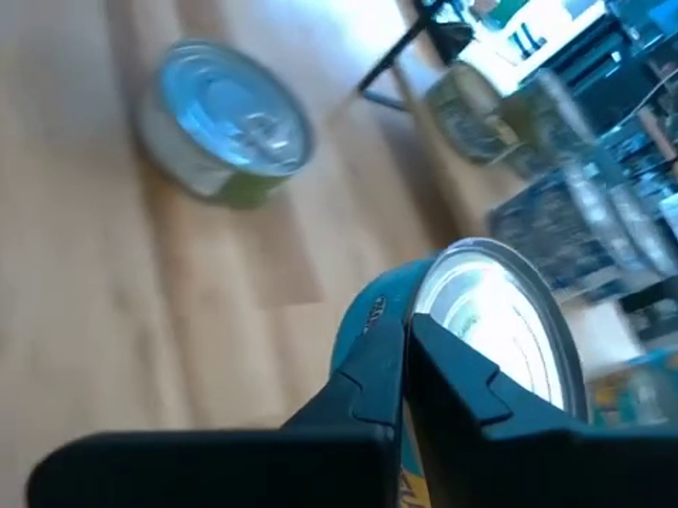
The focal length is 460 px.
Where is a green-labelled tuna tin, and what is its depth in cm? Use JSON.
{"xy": [223, 124], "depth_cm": 22.0}
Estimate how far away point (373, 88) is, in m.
0.411
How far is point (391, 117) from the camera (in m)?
0.415
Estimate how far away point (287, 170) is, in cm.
23.3
